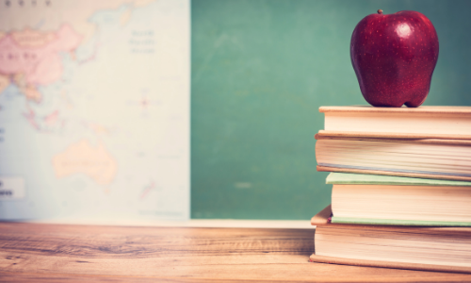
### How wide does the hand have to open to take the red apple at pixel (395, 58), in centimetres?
7.5

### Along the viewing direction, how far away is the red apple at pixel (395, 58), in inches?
14.8

